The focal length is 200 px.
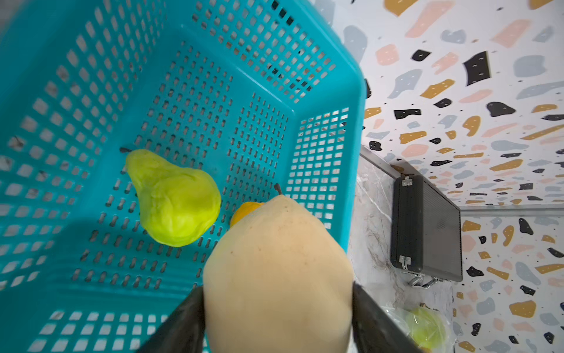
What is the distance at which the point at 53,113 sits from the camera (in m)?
0.115

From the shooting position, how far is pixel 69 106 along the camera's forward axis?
4.91 inches

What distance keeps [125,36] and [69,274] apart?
0.608ft

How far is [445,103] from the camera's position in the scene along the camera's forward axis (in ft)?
1.042

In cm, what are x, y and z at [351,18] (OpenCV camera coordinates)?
(8.2, -17.5, 22.5)

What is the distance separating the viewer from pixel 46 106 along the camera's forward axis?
109 mm

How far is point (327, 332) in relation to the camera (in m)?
0.076

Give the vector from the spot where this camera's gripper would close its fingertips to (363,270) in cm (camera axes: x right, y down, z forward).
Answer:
(17.1, 11.4, 30.4)

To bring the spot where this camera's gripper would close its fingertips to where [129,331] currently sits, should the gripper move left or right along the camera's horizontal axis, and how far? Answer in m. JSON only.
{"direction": "left", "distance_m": 0.120}

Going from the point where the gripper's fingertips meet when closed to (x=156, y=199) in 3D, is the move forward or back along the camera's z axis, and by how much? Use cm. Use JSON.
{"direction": "forward", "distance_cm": 5.5}

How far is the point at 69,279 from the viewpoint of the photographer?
0.534 ft

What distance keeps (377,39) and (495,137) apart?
32.4 centimetres

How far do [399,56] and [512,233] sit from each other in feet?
2.582

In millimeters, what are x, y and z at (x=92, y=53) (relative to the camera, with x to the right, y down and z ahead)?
(-120, -79, 128)

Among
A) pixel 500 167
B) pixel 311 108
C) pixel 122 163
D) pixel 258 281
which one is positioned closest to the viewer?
pixel 258 281

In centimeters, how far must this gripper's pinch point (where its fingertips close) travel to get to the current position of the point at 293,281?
2.2

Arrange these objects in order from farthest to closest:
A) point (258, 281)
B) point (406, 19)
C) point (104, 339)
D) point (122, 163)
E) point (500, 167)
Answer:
point (500, 167) > point (406, 19) > point (122, 163) > point (104, 339) > point (258, 281)

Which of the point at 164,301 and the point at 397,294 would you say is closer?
the point at 164,301

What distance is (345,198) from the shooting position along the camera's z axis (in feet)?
0.717

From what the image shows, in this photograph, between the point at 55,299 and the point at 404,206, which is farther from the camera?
the point at 404,206

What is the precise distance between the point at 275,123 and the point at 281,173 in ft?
0.234

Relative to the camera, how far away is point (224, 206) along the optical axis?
24.1 cm

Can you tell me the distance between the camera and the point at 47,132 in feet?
0.377

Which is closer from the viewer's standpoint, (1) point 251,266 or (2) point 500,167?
(1) point 251,266

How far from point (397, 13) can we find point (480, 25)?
87 millimetres

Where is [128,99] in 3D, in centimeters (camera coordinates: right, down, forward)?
(-14.3, -7.5, 18.8)

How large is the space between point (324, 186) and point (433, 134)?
1.021ft
